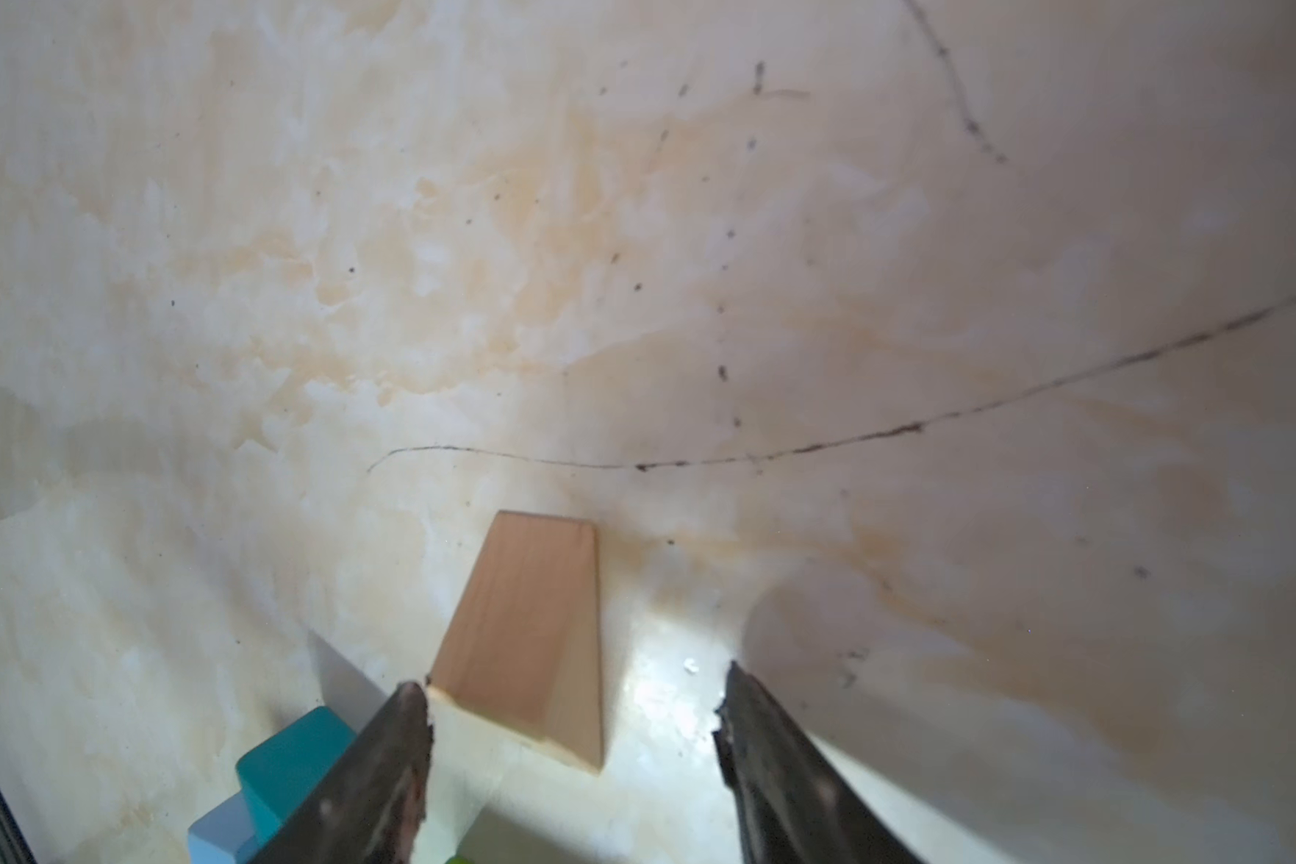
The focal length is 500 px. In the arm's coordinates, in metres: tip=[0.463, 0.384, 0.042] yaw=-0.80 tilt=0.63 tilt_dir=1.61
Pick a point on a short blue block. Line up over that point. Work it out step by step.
Short blue block: pixel (281, 770)
Spot straight below the gripper: (622, 659)
Gap right in the picture ≈ -0.099 m
Gap up in the picture ≈ -0.047 m
Picture right, in the arm's axes = (cos(yaw), sin(yaw)) = (cos(-0.80), sin(-0.80)) = (0.697, -0.717)
Picture up, in the arm's axes = (-sin(yaw), cos(yaw)) = (0.717, 0.697)
Move = gap right · picture right + gap up · picture up = -0.099 · (0.697, -0.717) + (-0.047) · (0.717, 0.697) = (-0.103, 0.038) m
Goal = tip + move = (0.463, 0.384) + (-0.103, 0.038) = (0.360, 0.422) m
Length of the move = √((-0.103)² + 0.038²) = 0.110 m
Already lined up (within 0.02 m)? 0.110 ≥ 0.02, so no
